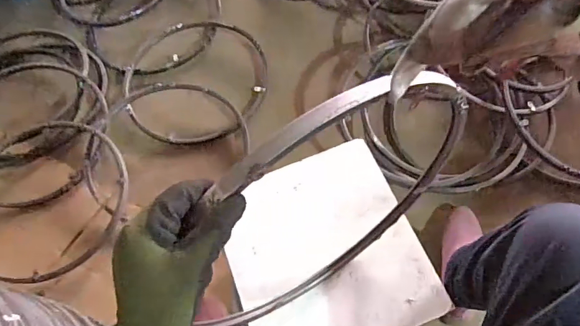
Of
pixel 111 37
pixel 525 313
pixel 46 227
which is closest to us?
pixel 525 313

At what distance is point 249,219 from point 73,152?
750 millimetres

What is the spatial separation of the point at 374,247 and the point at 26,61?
128.0 centimetres

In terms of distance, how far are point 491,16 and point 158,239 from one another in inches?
10.40

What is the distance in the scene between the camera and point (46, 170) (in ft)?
4.10

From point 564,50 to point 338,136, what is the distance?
0.87 metres

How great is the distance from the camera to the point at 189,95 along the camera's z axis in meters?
1.25

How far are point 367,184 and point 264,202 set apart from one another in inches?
6.82

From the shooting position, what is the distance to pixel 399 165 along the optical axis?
98.4 cm

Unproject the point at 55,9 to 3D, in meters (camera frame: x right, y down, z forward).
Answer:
(-0.764, -0.501, 1.594)

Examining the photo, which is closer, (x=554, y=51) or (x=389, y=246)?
(x=554, y=51)

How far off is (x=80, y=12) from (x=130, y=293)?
1395mm

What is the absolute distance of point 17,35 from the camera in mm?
1498

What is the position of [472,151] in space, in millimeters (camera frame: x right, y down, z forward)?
(441, -28, 1023)

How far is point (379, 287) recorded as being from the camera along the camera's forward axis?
0.64 m

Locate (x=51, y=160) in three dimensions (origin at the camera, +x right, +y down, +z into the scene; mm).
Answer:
(-627, -4, 1263)

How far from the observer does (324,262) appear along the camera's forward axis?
2.269 feet

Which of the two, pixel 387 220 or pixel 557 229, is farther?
pixel 387 220

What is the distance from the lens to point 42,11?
5.148ft

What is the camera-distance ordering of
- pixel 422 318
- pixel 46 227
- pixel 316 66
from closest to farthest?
pixel 422 318
pixel 46 227
pixel 316 66

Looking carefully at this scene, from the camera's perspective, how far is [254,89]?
121.8 cm

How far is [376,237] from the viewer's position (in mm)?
659

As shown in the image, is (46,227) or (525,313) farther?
(46,227)
